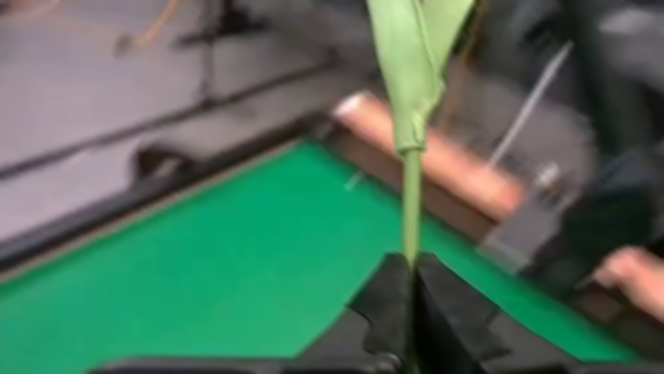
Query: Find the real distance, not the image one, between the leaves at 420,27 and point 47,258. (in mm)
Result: Roughly 400 millimeters.
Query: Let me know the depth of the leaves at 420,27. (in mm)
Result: Roughly 111 millimeters.
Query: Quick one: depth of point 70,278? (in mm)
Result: Roughly 378 millimeters.
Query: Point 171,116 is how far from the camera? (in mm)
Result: Roughly 2192 millimeters.
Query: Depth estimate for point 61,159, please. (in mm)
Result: Roughly 1844 millimeters.
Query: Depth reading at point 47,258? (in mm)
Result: Roughly 390 millimeters.
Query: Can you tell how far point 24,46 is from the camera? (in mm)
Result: Roughly 2511 millimeters.
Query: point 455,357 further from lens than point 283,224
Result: No.
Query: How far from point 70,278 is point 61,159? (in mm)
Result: Roughly 1713 millimeters.
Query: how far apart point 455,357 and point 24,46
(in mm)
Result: Roughly 3070 millimeters.
